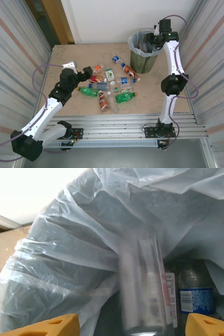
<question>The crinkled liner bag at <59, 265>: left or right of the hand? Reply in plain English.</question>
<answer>Relative to my fingers, the crinkled liner bag at <59, 265> is on my left.</answer>
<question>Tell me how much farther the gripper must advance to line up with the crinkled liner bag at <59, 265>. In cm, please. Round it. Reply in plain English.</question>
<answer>Depth-wise, along the approach, the crinkled liner bag at <59, 265> lies in front of the fingers by 9 centimeters.</answer>
